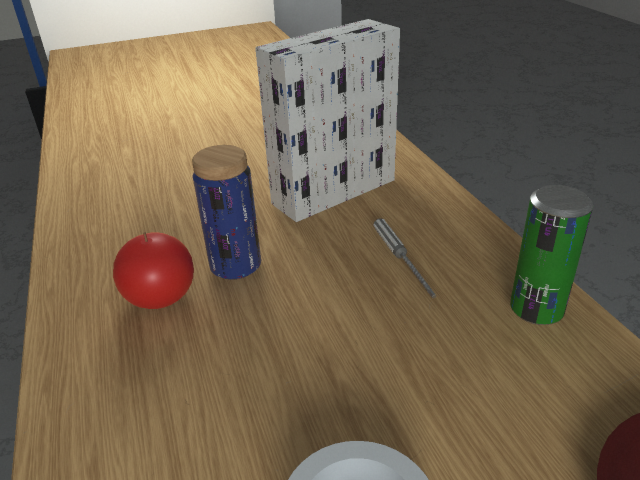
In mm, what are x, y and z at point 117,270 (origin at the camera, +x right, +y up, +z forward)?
(-204, -31, 586)

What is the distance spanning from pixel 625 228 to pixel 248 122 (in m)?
1.476

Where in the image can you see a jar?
(227, 211)

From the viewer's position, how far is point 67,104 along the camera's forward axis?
112.5 centimetres

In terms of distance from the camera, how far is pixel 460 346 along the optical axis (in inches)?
22.03

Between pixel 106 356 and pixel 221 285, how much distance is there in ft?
0.469

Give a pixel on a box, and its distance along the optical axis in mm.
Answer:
(329, 114), 702 mm

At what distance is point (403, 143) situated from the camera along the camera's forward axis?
0.927 m

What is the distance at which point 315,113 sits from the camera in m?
0.689

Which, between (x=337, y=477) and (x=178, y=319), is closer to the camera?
(x=337, y=477)

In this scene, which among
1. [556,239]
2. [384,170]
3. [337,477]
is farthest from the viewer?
[384,170]

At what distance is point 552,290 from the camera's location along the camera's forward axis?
1.798 ft

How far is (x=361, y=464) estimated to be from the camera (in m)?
0.413

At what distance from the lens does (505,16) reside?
414.6 cm

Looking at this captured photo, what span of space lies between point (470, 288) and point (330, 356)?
179 millimetres

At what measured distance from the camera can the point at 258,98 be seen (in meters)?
1.111

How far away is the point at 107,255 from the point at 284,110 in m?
0.277

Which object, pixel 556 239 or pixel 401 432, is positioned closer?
pixel 401 432

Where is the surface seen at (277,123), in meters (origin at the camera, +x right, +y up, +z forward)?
(-0.051, 0.138, 0.693)
